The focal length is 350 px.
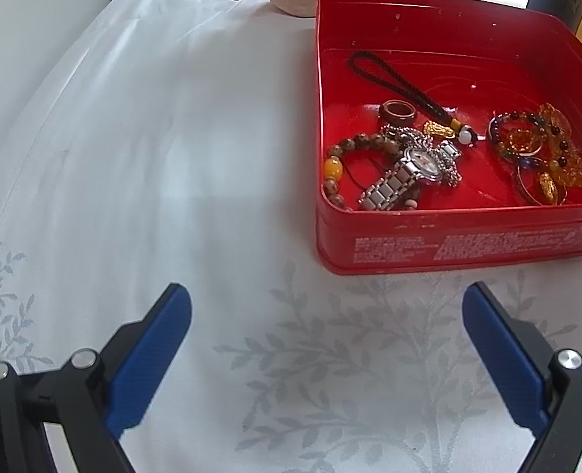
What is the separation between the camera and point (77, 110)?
0.990 ft

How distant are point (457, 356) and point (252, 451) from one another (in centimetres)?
12.2

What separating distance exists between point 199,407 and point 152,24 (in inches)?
17.13

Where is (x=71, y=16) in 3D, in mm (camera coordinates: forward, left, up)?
(895, 834, 755)

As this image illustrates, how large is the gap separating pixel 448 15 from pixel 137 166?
0.307 m

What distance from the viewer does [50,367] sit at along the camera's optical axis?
0.185 metres

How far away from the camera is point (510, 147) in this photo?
228mm

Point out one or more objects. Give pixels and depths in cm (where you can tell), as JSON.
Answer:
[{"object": "silver wristwatch", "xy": [414, 170], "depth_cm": 20.2}, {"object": "dark bead bracelet", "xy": [508, 129]}, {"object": "dark brown ring", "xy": [396, 113]}, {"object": "black cord charm", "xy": [387, 79]}, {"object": "brown bead bracelet", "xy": [353, 156]}, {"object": "silver chain", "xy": [444, 161]}]

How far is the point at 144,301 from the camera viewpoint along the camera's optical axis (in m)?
0.204

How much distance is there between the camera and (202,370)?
7.16 inches

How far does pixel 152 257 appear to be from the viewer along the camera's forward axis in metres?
0.217

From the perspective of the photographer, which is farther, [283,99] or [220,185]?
[283,99]

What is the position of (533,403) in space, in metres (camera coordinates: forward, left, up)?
(0.060, -0.055, -0.042)

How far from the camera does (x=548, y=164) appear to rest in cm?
20.6

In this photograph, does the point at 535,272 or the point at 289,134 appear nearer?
the point at 535,272

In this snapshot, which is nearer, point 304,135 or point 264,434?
point 264,434

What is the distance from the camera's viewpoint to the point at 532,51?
26.4cm

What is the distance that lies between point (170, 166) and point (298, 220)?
0.110m
